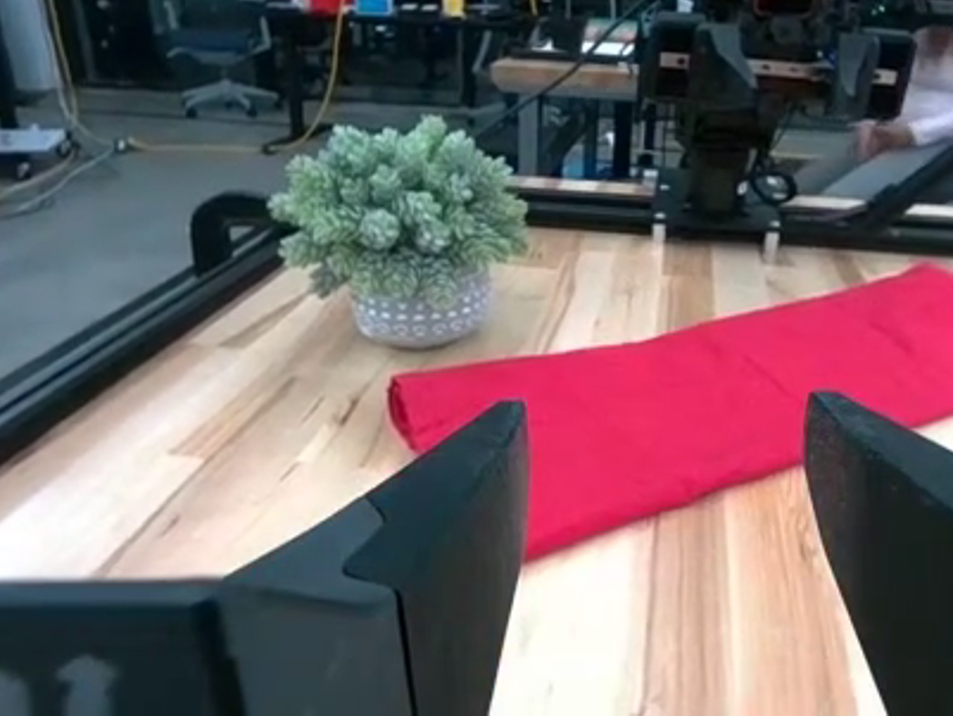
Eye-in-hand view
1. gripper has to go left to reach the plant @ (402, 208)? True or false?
True
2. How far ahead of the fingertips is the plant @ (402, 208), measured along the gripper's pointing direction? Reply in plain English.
To be level with the plant @ (402, 208), the gripper must still advance 0.343 m.
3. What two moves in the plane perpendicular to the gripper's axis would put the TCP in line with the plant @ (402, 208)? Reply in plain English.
The alignment correction needed for the plant @ (402, 208) in the gripper's frame is 0.122 m to the left and 0.050 m down.
